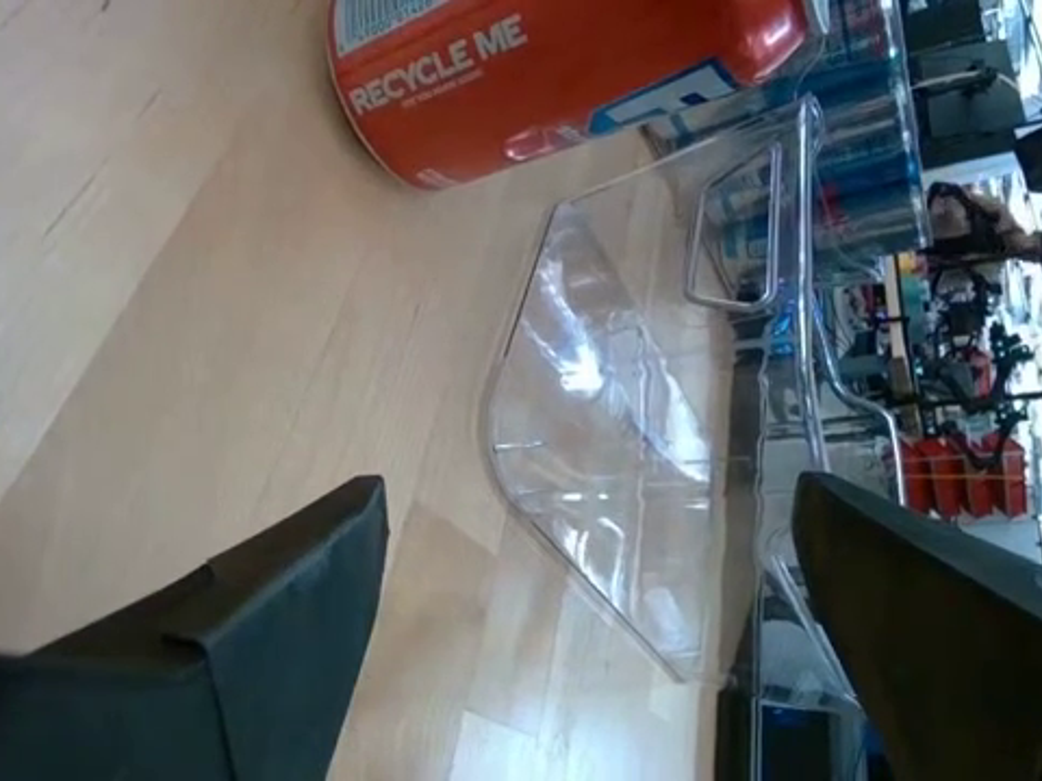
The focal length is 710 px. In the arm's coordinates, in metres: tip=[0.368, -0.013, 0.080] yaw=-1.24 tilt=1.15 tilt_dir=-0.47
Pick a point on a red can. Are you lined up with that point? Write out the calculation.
Red can: at (561, 68)
Going straight down, the gripper lands at: (225, 543)
Error right in the image ≈ 0.019 m
Error up in the image ≈ 0.107 m
Image right, in the arm's axes = (cos(yaw), sin(yaw)) = (cos(-1.24), sin(-1.24)) = (0.325, -0.946)
Image up, in the arm's axes = (-sin(yaw), cos(yaw)) = (0.946, 0.325)
Move = error right × image right + error up × image up = 0.019 × (0.325, -0.946) + 0.107 × (0.946, 0.325) = (0.107, 0.017) m
Goal = tip + move = (0.368, -0.013) + (0.107, 0.017) = (0.475, 0.004) m
Length of the move = √(0.107² + 0.017²) = 0.108 m
Lined up (within 0.02 m)? 0.108 ≥ 0.02, so no
